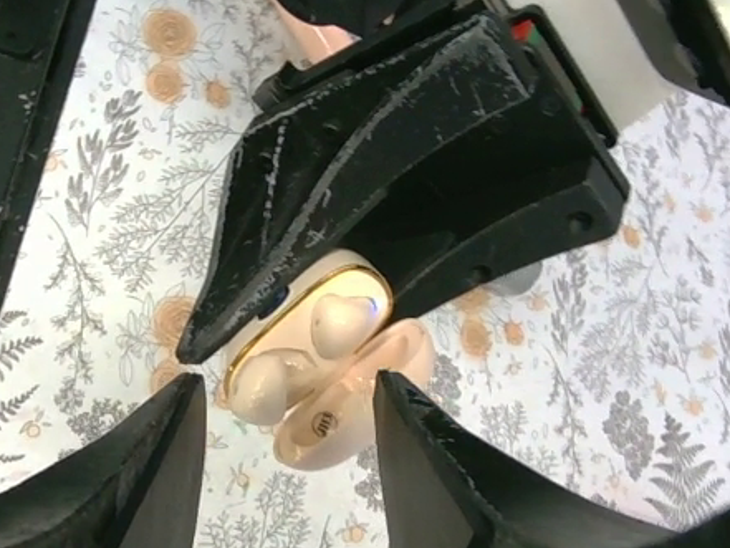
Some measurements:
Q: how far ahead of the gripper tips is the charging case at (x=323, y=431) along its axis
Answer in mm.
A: 13 mm.
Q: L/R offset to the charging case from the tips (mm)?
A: Right 9 mm.
